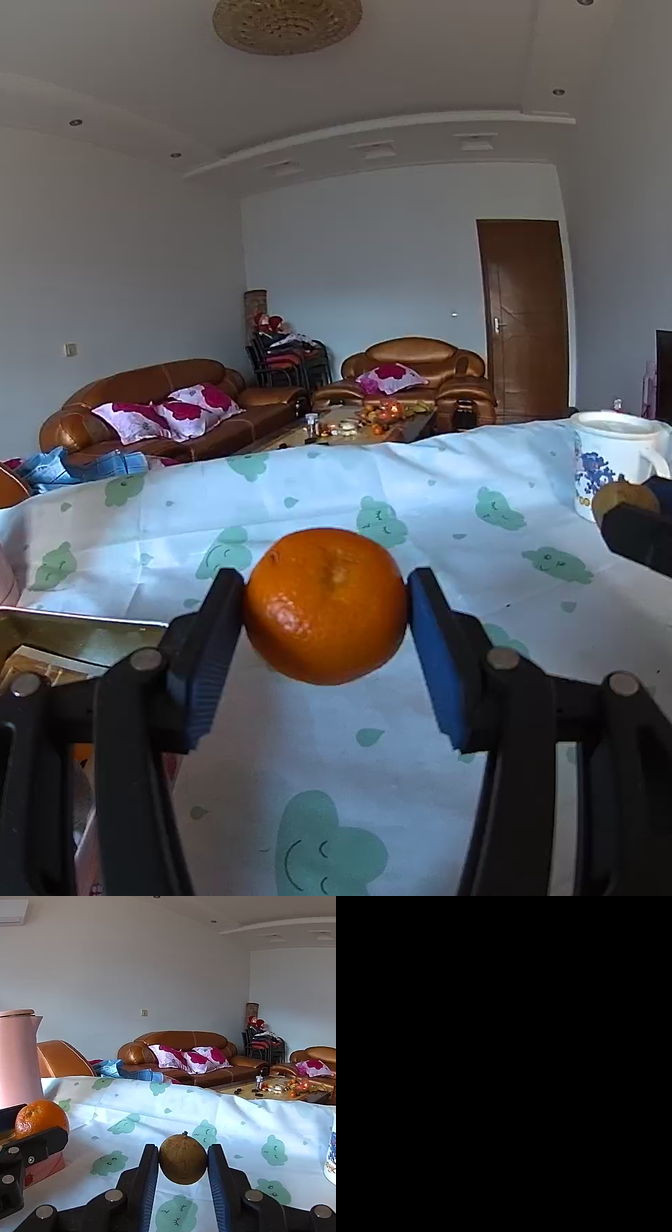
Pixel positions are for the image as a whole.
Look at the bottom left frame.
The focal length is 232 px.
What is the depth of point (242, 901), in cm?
240.8
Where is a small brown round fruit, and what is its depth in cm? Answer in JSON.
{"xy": [183, 1158], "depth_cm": 11.4}
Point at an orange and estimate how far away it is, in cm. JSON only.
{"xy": [41, 1118], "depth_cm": 14.7}
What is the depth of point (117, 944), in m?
2.454
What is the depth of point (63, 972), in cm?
212.6
